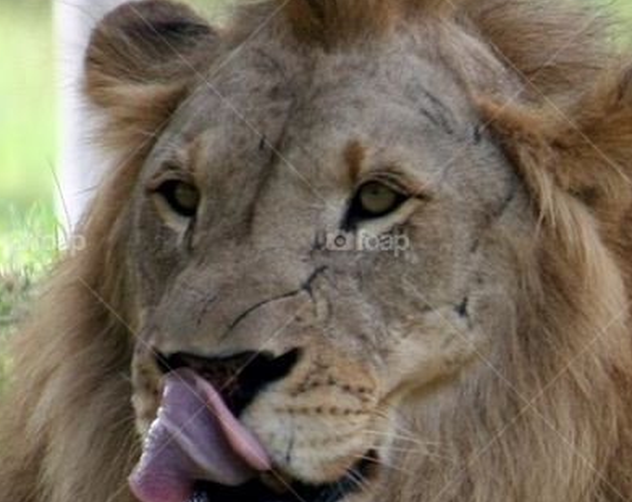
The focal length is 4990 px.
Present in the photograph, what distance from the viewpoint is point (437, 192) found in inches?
281

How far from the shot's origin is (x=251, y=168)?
713 centimetres

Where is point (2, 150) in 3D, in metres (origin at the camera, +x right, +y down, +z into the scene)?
(-1.70, -0.54, 27.05)

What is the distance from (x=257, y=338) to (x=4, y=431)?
1.52m

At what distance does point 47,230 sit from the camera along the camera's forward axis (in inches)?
489

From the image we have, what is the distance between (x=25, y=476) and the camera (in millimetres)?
7925

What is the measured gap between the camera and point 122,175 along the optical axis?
7776 millimetres

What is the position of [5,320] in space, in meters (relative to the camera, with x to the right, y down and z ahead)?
(-0.74, 0.16, 11.85)

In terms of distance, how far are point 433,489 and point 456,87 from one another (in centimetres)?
66

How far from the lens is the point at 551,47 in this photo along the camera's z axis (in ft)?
25.1

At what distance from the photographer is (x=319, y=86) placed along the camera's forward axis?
7278mm

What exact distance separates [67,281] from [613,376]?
96 centimetres

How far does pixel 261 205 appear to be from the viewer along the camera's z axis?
7035 mm

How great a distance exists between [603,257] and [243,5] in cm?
78

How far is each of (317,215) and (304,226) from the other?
0.10 ft

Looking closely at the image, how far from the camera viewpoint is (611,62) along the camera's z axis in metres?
7.64

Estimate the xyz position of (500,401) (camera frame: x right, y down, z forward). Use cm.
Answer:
(27, 22, 719)

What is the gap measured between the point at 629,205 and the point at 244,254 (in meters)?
0.84
